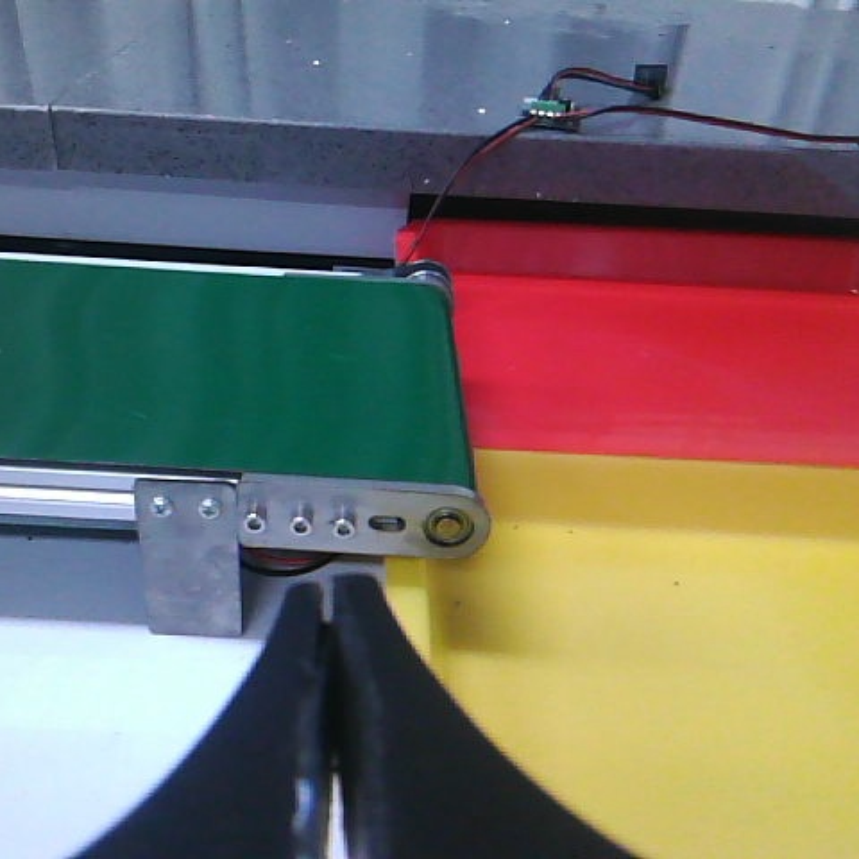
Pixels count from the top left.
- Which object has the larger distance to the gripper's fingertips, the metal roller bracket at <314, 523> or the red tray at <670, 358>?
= red tray
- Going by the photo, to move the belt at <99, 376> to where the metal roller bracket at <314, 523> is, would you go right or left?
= right
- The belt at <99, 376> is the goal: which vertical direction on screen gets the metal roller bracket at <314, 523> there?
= up
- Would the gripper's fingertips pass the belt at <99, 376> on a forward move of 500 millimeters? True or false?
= True
